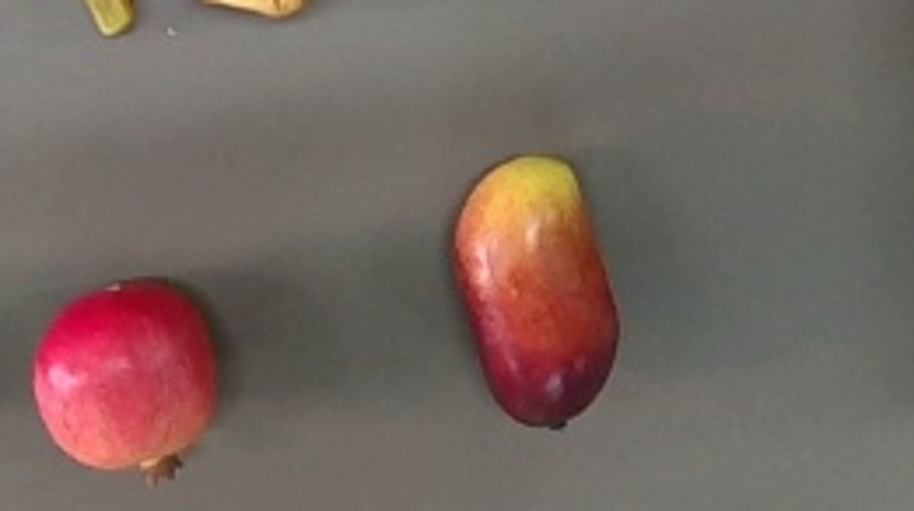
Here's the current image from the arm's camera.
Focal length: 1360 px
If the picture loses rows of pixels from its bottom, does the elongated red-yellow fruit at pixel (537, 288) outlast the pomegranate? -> Yes.
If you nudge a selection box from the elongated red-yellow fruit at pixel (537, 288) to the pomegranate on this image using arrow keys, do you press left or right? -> Left.
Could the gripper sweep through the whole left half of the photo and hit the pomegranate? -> Yes.
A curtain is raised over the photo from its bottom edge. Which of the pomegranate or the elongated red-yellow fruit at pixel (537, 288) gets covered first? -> The pomegranate.
